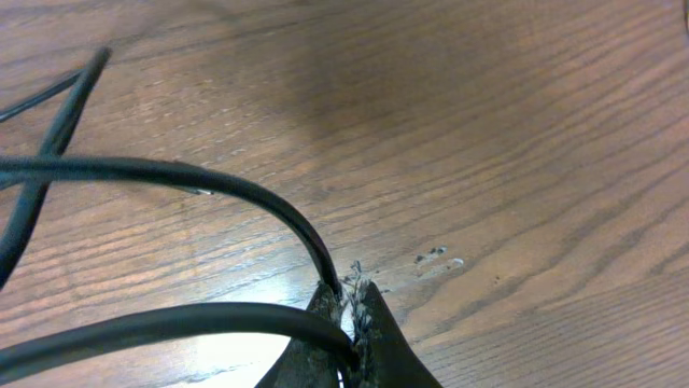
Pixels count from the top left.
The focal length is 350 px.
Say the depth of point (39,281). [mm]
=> Maybe 186 mm.
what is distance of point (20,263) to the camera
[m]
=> I'd say 0.184 m.
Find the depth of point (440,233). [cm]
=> Somewhere near 19.5 cm.
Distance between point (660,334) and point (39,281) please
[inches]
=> Roughly 13.9 in.
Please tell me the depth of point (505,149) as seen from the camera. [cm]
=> Maybe 19.3 cm.
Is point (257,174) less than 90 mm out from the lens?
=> no
